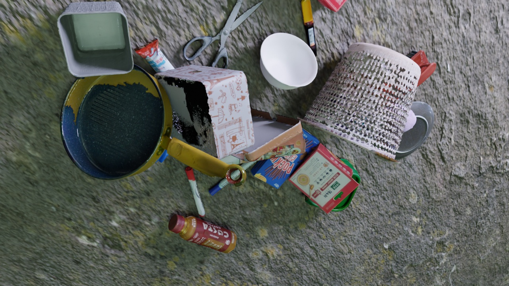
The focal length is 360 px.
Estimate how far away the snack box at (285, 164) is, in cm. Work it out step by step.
Edge pixels: (307, 131), (262, 181)
Actual size ≈ 15.8 cm
Apparent size = √((307 - 262)² + (181 - 131)²) = 67 px
Distance from the camera = focal length × actual size / apparent size = 360 × 15.8 / 67 = 84.9 cm
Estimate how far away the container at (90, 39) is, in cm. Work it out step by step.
Edge pixels: (60, 39), (130, 39)
Actual size ≈ 10.6 cm
Apparent size = 130 - 60 = 70 px
Distance from the camera = focal length × actual size / apparent size = 360 × 10.6 / 70 = 54.5 cm
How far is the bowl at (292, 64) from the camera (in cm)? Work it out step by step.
Edge pixels: (259, 61), (317, 61)
Actual size ≈ 11.1 cm
Apparent size = 317 - 259 = 58 px
Distance from the camera = focal length × actual size / apparent size = 360 × 11.1 / 58 = 68.9 cm
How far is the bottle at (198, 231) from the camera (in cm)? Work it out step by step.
Edge pixels: (169, 220), (235, 245)
Actual size ≈ 17.1 cm
Apparent size = √((235 - 169)² + (245 - 220)²) = 71 px
Distance from the camera = focal length × actual size / apparent size = 360 × 17.1 / 71 = 86.7 cm
